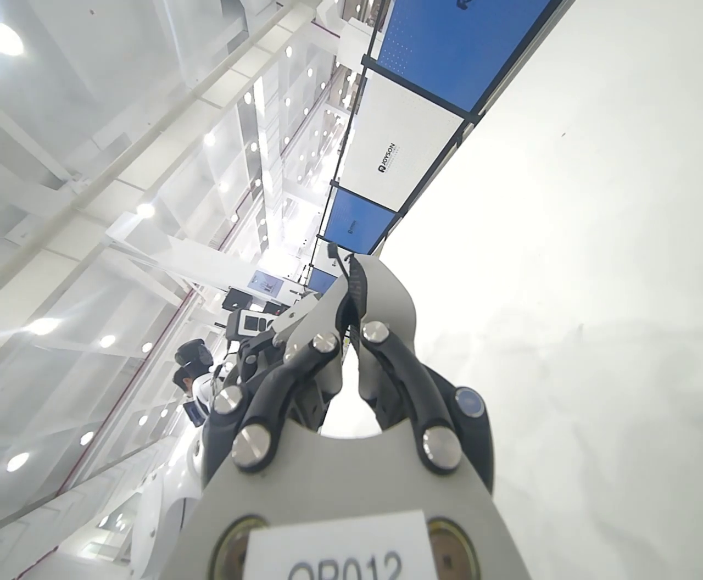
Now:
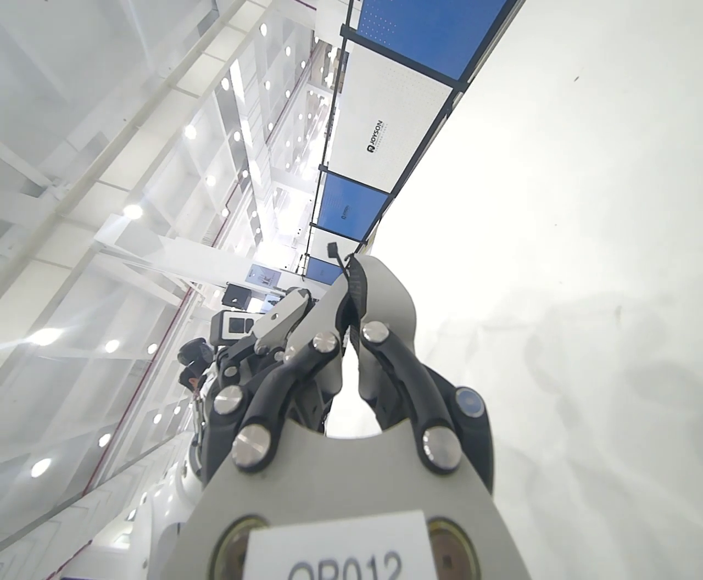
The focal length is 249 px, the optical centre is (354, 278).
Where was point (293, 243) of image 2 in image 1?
[297, 252]
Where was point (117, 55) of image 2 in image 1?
[149, 65]
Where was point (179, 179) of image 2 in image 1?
[194, 183]
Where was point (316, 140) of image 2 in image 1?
[329, 156]
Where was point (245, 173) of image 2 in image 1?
[257, 182]
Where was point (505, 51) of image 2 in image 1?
[513, 95]
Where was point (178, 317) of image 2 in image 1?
[176, 318]
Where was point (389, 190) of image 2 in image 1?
[396, 209]
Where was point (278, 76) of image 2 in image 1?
[298, 94]
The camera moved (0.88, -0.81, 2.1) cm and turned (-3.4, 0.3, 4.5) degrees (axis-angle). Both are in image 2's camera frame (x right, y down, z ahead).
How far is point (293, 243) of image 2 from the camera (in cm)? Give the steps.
In image 1: (297, 252)
Lens distortion: small
With the camera's turn undone = (297, 252) rotated by (3.4, -0.3, -4.5) degrees = (293, 242)
Parallax in y = 242 - 243 = -1 px, too small to triangulate
Depth ≈ 635.5 cm
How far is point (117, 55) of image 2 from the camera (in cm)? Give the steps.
In image 1: (149, 65)
Lens distortion: too large to triangulate
Depth ≈ 374.8 cm
